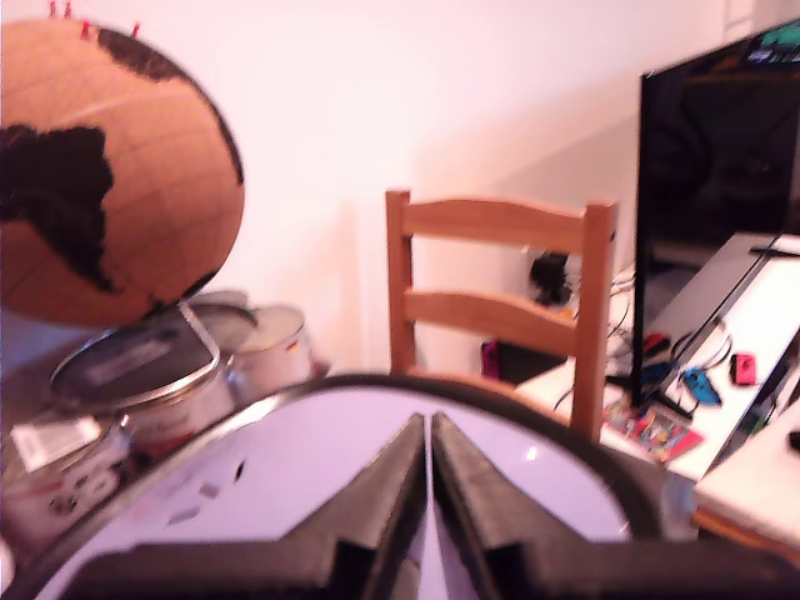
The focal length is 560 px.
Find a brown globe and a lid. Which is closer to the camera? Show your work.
Brown globe: pixel (123, 181), depth ≈ 38.7 cm
Lid: pixel (145, 361), depth ≈ 53.9 cm
Depths: 38.7 < 53.9
Closer: brown globe
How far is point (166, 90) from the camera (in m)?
0.40
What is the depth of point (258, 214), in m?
0.73
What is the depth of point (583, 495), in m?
0.19
